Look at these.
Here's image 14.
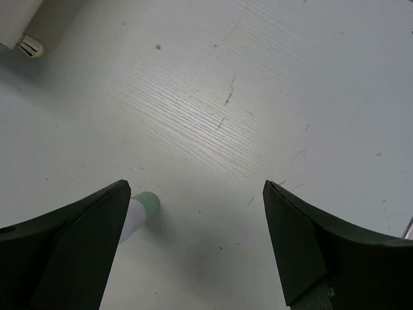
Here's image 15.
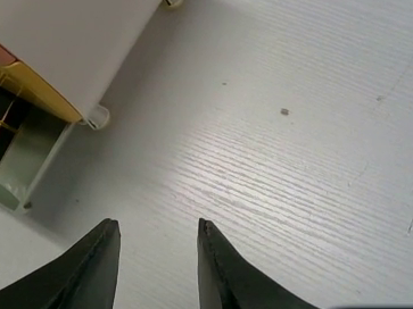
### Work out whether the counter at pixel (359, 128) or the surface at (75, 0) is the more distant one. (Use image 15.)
The counter at pixel (359, 128).

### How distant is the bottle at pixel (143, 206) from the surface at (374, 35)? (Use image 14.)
~35.8 centimetres.

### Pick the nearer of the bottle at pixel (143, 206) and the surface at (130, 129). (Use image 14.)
The bottle at pixel (143, 206).

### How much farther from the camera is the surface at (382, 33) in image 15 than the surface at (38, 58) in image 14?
5.0 centimetres.

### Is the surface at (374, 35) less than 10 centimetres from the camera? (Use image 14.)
No.

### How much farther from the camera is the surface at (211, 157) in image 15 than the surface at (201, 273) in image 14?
4.9 centimetres.

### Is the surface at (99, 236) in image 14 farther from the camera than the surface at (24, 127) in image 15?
No.

